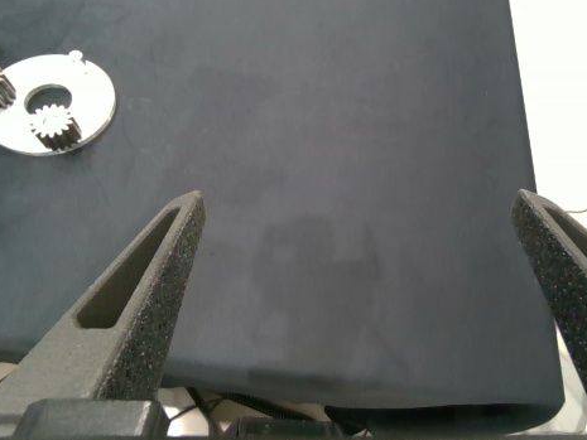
The real-world distance between the surface at 157,164 and the surface at 447,138 is approximately 34.5 cm.
The real-world distance between the surface at 322,245 and the surface at 61,140 is approximately 29.3 cm.
The real-world distance between the surface at 216,100 and the surface at 318,141 is approximately 13.3 cm.
The surface at 157,164 sits 45.9 cm from the camera.
Of the surface at 447,138 and the surface at 322,245, the one sitting further away is the surface at 447,138.
The camera is separated from the surface at 216,100 by 50.0 cm.
In camera coordinates, the surface at 318,141 has a depth of 48.5 cm.
The camera sees the surface at 530,325 at a depth of 40.9 cm.
